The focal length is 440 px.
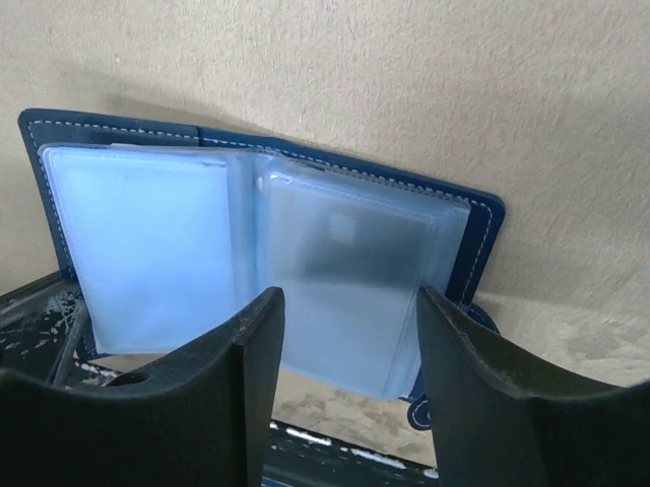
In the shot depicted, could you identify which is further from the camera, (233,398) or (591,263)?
(591,263)

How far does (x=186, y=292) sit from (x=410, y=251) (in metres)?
0.09

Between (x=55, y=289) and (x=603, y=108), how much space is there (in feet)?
0.64

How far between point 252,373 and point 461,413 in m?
0.05

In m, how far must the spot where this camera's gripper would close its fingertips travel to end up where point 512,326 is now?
0.06

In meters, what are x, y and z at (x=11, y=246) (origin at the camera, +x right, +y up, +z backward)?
(-0.163, -0.001, -0.240)

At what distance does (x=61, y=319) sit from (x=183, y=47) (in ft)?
0.38

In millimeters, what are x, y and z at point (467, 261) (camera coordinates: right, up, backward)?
(46, -6, -140)

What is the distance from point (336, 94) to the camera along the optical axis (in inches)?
5.17

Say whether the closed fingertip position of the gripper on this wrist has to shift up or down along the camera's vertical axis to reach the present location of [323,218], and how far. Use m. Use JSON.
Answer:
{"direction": "up", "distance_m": 0.026}

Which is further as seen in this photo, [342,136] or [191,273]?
[191,273]

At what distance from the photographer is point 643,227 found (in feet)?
0.39

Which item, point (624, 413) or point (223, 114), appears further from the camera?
point (223, 114)

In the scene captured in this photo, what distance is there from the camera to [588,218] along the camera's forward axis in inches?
4.84

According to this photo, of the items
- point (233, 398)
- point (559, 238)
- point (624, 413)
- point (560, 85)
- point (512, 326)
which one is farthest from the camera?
point (512, 326)

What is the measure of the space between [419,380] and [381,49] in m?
0.12

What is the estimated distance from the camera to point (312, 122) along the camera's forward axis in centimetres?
13.9

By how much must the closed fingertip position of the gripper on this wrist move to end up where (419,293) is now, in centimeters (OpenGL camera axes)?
(2.2, 0.2, 1.0)

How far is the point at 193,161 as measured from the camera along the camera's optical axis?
0.14 meters

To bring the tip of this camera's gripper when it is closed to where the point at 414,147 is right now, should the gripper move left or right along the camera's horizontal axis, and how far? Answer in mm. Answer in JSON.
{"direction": "right", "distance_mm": 18}

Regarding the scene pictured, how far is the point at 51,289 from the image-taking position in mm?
175

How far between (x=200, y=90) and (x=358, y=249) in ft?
0.24

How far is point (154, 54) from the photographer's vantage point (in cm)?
14.6

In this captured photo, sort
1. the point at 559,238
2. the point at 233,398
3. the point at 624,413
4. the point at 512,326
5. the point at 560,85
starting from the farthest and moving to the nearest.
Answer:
1. the point at 512,326
2. the point at 559,238
3. the point at 560,85
4. the point at 233,398
5. the point at 624,413

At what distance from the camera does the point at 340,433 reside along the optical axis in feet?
0.75

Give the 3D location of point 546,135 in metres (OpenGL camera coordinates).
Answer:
(0.060, 0.029, -0.115)

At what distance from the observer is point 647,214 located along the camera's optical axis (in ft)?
0.38
